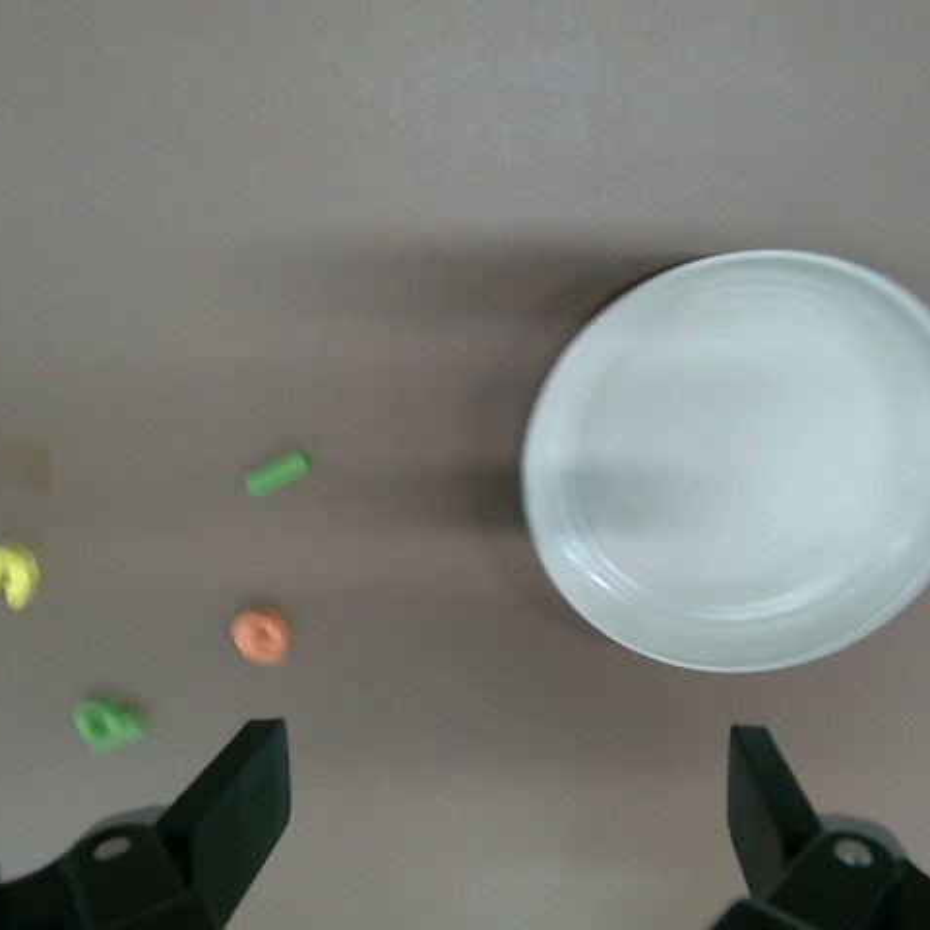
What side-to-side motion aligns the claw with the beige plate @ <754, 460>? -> 10.0 cm to the right.
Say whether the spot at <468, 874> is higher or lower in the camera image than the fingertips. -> Lower.
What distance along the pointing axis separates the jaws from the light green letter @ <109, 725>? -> Approximately 22.8 cm.
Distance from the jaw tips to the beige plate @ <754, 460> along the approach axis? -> Approximately 18.9 cm.
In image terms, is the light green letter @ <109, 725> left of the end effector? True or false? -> True.
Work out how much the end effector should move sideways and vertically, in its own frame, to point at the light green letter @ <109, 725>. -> 23.3 cm to the left and 10.6 cm down.
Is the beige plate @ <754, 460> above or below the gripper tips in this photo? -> Above.
